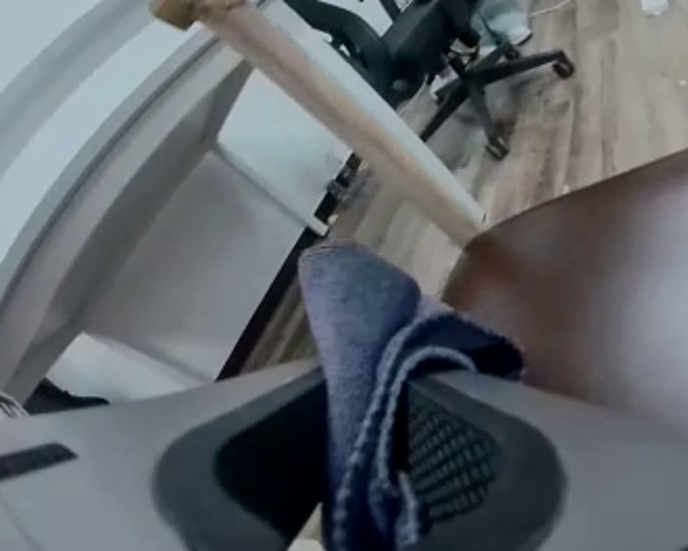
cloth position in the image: column 363, row 378
